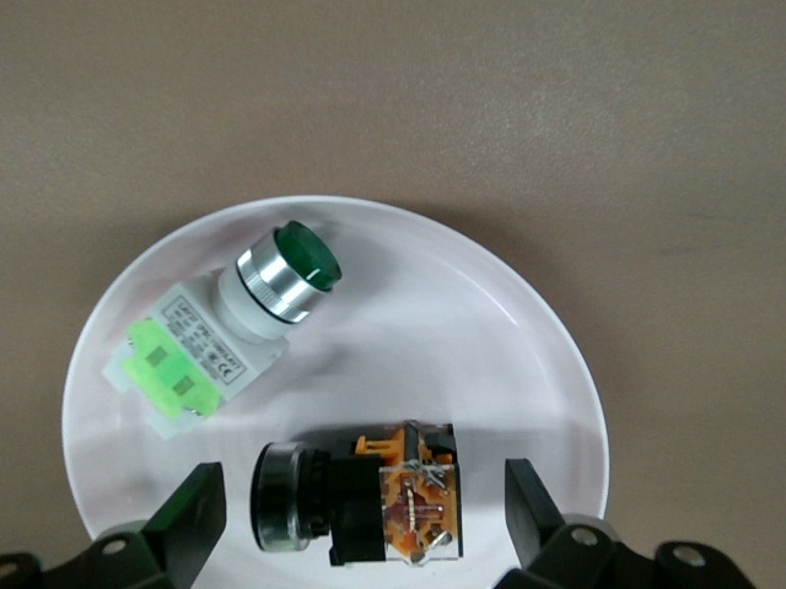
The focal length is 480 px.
Distance from the claw tips to the plate at pixel column 432, row 334 is estimated at 0.05 meters.
